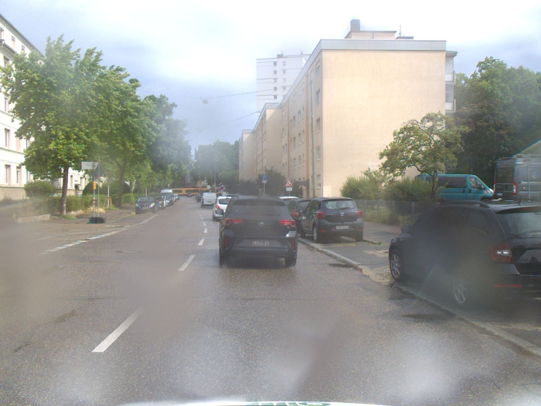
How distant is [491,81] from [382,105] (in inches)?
484

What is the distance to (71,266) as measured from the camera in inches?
458

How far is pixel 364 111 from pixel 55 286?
47966 millimetres

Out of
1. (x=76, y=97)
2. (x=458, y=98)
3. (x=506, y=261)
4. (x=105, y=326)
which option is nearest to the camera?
(x=105, y=326)

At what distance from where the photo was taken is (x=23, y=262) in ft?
40.4

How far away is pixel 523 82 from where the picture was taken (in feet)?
189

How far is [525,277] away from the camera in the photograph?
698 centimetres

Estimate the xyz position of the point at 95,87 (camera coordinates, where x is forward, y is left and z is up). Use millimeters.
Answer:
(31635, 10218, 6410)

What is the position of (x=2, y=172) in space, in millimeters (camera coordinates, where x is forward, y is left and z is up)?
(46235, 22898, 2504)

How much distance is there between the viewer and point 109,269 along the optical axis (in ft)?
36.9

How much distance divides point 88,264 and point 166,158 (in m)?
46.6

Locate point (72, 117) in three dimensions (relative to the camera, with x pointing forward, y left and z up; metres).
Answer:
(34.35, 12.59, 5.14)

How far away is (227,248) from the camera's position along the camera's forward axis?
11570mm

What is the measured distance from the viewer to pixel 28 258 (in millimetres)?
12976

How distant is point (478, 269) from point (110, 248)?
37.0 feet

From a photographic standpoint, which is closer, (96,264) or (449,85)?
(96,264)

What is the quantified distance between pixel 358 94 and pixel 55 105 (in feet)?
101

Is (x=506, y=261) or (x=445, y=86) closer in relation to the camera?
(x=506, y=261)

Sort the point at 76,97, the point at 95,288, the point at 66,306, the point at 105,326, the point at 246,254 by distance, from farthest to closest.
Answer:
1. the point at 76,97
2. the point at 246,254
3. the point at 95,288
4. the point at 66,306
5. the point at 105,326

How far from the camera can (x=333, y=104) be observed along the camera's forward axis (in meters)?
54.0

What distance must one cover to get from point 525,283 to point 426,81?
50909mm

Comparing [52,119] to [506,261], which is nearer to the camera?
[506,261]

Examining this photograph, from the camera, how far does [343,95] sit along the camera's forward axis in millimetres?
54070
